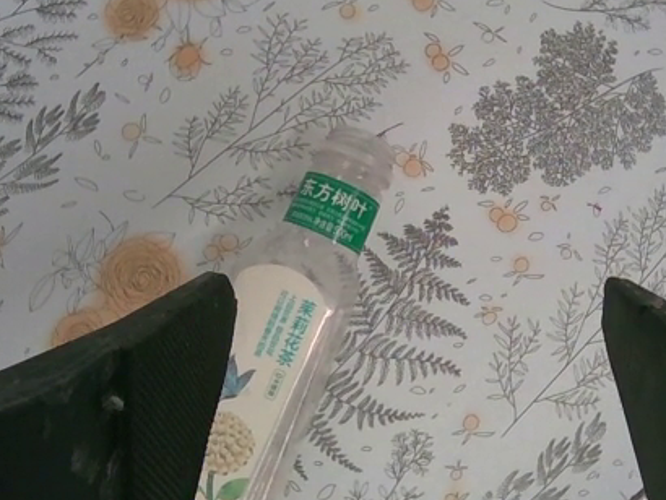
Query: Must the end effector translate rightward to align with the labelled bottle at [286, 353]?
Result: No
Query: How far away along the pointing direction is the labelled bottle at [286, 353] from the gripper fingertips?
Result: Around 1.8 in
